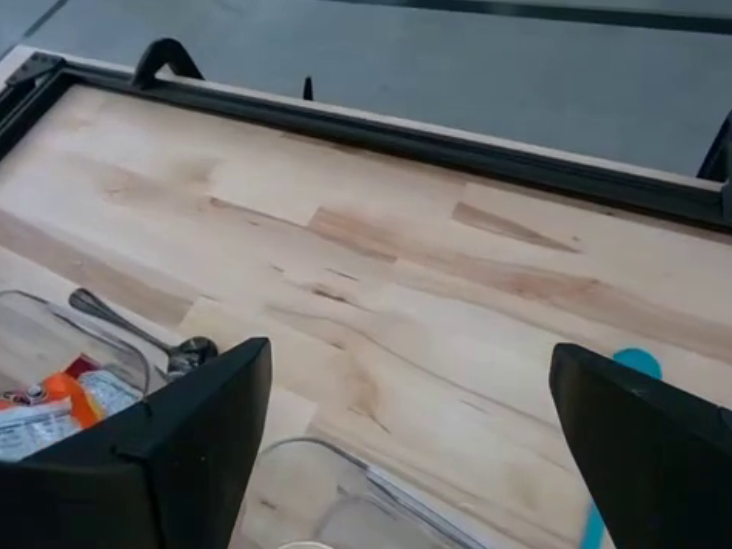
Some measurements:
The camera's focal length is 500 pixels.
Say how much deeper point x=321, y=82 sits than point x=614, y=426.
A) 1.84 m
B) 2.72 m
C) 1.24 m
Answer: A
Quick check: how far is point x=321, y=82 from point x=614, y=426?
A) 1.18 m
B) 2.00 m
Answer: B
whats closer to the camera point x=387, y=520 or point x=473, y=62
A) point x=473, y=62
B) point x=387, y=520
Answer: B
